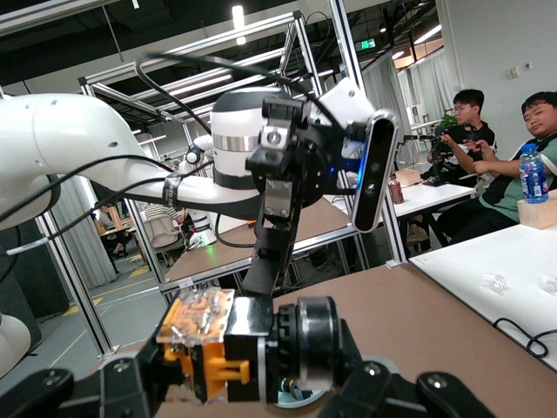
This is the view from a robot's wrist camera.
Of the spot at pixel <294, 20> and the black barrel seen at <310, 349>, is the latter farther from the camera?
A. Yes
B. No
B. No

Of the spot at pixel <119, 124> and the spot at pixel <257, 117>, is the latter farther from the camera?
A. No
B. Yes
A. No

Of the spot at pixel <493, 213> and the spot at pixel <334, 218>, is the latter farther from the camera?
A. Yes
B. No
A. Yes

Of the spot at pixel <405, 261> and the spot at pixel <218, 168>, is the latter farther from the camera?
A. Yes
B. No
B. No

What's the straight distance from the spot at pixel <218, 168> over to the black barrel seen at <310, 349>?
A. 0.316 m
B. 0.596 m
A. 0.316 m

